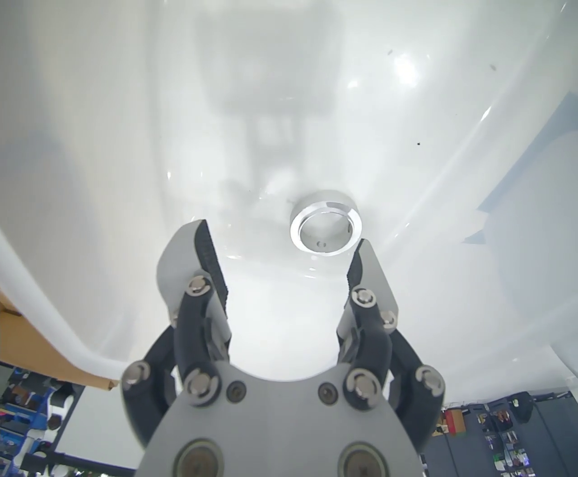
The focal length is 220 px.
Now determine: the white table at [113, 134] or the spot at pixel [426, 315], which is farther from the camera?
spot at pixel [426, 315]
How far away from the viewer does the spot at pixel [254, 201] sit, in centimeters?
15.2
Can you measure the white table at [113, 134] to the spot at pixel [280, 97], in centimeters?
10.3
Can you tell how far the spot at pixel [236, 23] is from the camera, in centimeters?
9.1
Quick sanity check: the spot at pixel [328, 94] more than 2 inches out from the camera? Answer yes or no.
Yes
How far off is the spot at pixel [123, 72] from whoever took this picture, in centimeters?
10.4
